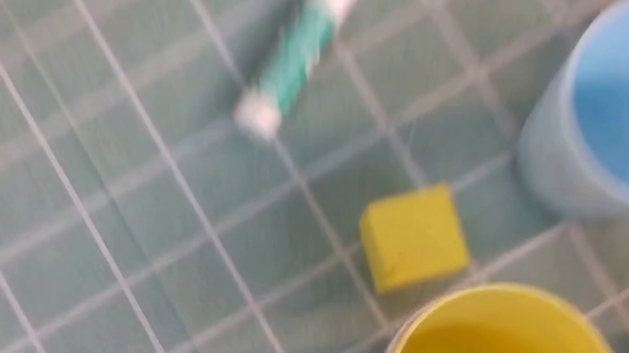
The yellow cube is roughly 4.2 cm across.
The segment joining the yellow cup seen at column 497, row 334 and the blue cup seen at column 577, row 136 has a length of 8.3 cm.
